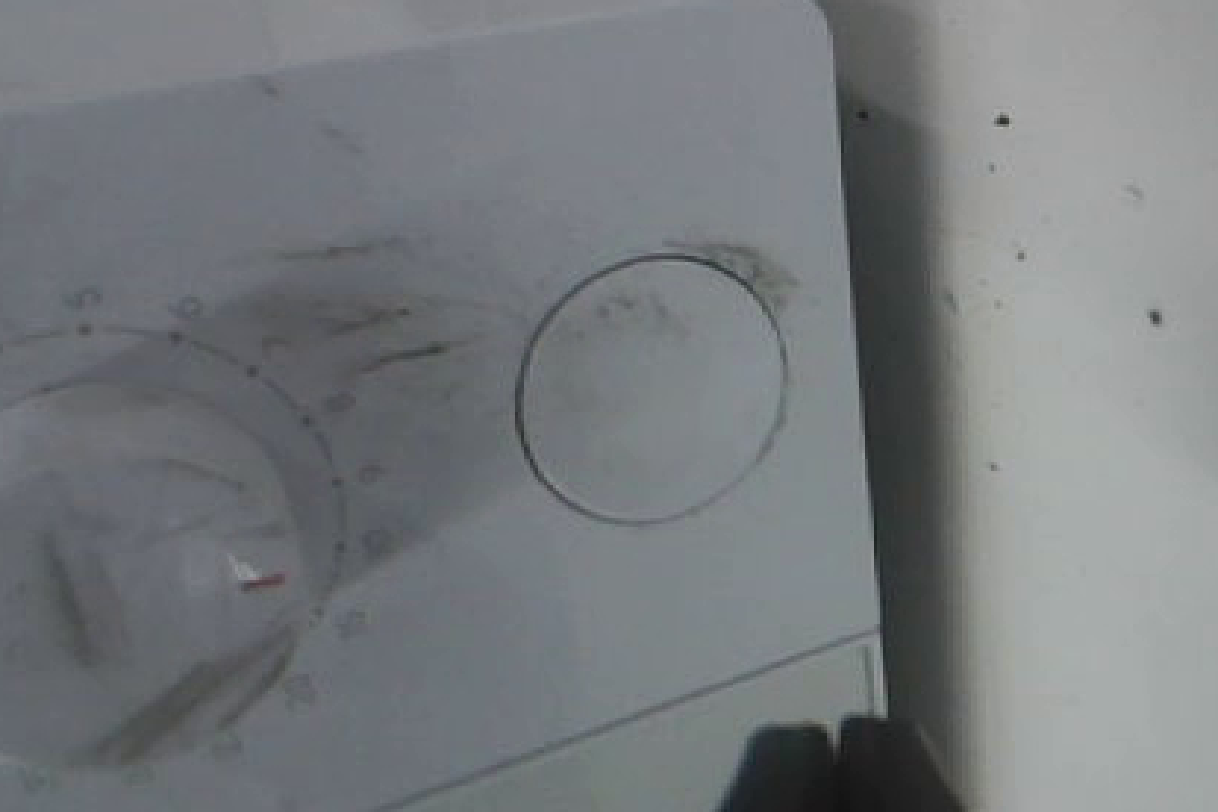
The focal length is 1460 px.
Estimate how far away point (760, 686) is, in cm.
20.7
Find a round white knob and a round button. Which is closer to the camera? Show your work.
Round white knob: at (110, 592), depth ≈ 14.6 cm
Round button: at (654, 380), depth ≈ 18.1 cm
Compare the depths: 14.6 < 18.1
Closer: round white knob
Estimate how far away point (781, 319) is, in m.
0.187
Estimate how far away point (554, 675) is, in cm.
19.1
